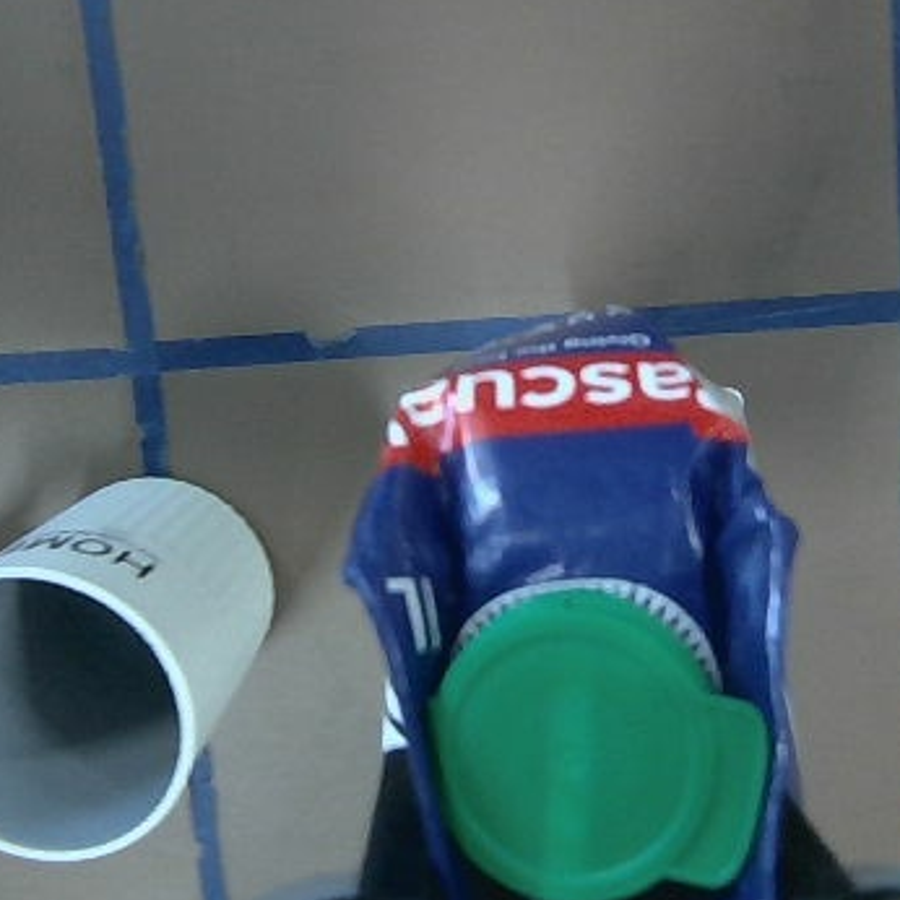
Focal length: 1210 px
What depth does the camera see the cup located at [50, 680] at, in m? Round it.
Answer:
0.39 m
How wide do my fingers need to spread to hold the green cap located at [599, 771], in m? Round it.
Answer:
0.03 m
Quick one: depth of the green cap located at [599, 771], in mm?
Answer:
125 mm
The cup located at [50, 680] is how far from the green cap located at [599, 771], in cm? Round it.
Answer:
31 cm
